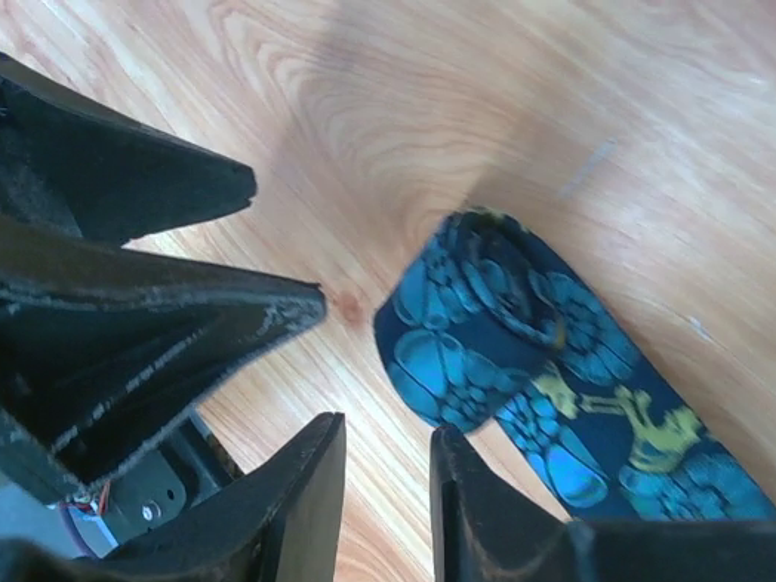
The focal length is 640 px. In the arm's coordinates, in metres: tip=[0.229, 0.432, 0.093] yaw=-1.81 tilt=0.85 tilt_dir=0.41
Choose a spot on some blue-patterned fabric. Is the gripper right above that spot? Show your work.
Blue-patterned fabric: at (505, 347)
Spot straight below the gripper: (455, 393)
Error right in the image ~ 0.013 m
Error up in the image ~ 0.014 m
Image right, in the arm's axes = (cos(yaw), sin(yaw)) = (cos(-1.81), sin(-1.81)) = (-0.237, -0.972)
Image up, in the arm's axes = (-sin(yaw), cos(yaw)) = (0.972, -0.237)
Move = error right * image right + error up * image up = 0.013 * (-0.237, -0.972) + 0.014 * (0.972, -0.237) = (0.011, -0.016) m
Goal = tip + move = (0.229, 0.432) + (0.011, -0.016) = (0.240, 0.416) m
Length of the move = sqrt(0.011**2 + (-0.016)**2) = 0.019 m
Lined up (within 0.02 m)? 0.019 < 0.02, so yes
